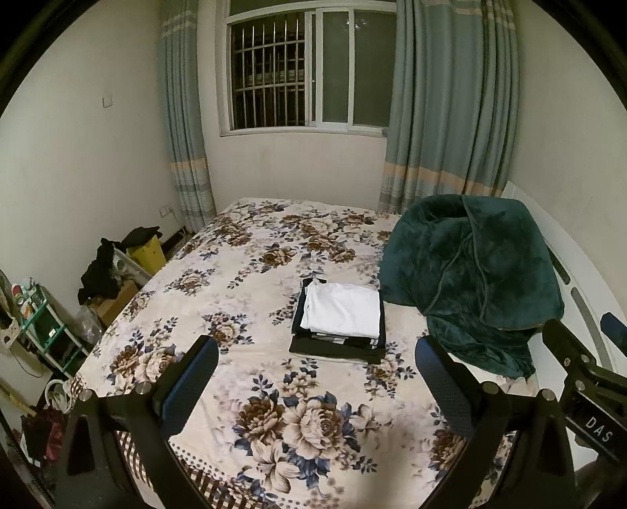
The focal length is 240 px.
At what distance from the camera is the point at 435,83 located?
98.4 cm

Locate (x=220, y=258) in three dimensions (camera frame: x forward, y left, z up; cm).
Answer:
(101.5, 40.7, 4.3)

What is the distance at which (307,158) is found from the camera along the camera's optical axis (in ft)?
4.967

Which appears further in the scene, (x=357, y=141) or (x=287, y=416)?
(x=357, y=141)

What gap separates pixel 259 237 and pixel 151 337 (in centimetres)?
67.9

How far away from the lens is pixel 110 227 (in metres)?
1.313

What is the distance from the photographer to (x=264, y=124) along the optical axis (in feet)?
5.176

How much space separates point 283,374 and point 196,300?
17.40 inches

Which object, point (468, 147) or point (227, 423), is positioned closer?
point (227, 423)

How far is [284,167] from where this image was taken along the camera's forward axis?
5.195ft

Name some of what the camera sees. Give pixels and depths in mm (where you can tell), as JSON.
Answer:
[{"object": "folded white garment", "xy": [345, 309], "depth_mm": 641}, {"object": "floral bed sheet", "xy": [250, 274], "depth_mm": 934}, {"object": "crumpled dark green blanket", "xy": [474, 274], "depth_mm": 725}, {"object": "green rack", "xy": [47, 333]}]

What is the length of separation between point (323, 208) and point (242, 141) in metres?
0.812

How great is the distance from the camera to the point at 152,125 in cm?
133.5

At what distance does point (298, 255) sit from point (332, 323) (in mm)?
484

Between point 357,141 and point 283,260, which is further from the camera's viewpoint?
point 357,141

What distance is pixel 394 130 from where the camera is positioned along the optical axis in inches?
48.02

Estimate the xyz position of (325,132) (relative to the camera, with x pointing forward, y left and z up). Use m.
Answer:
(1.394, -0.078, 0.876)

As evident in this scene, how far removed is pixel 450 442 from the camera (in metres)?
0.420
